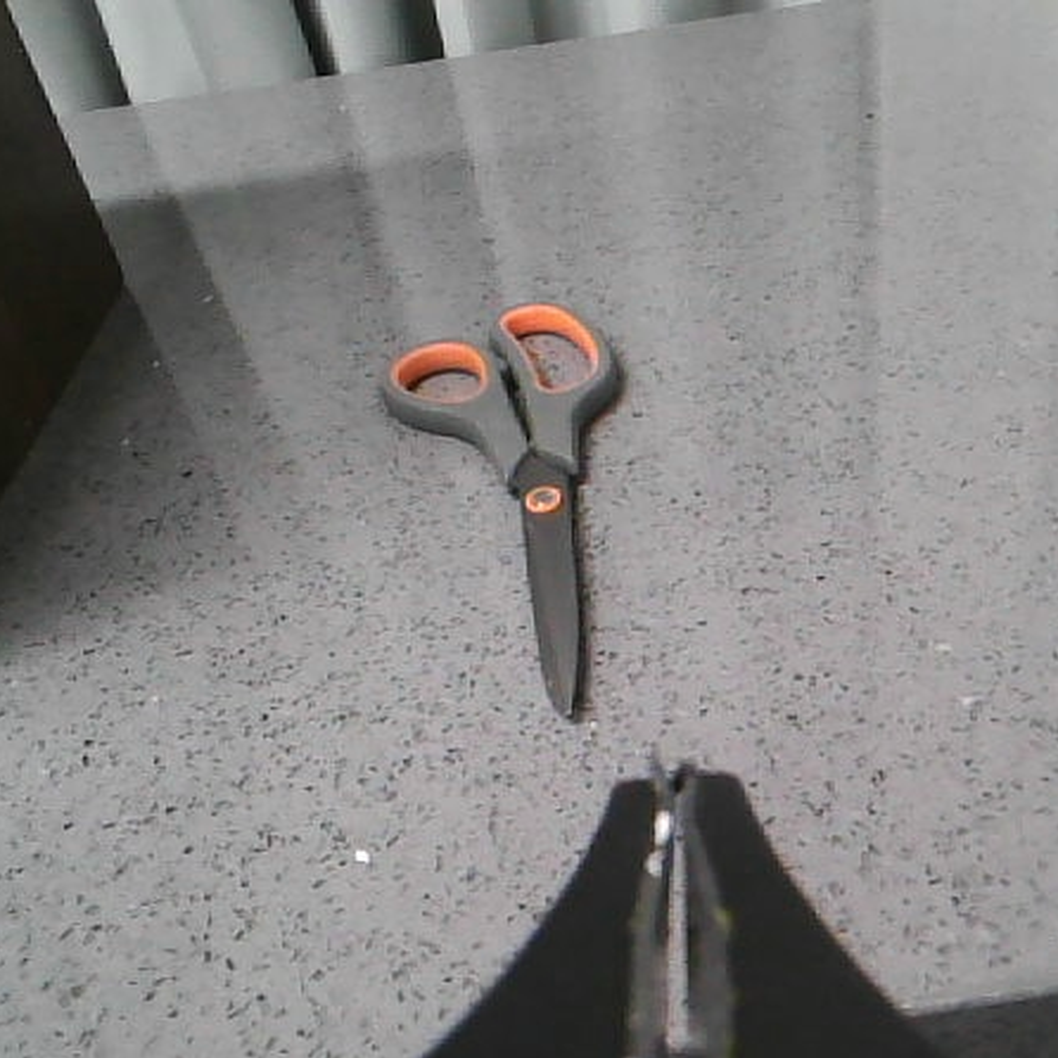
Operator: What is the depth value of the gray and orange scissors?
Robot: 15.1 inches from the camera.
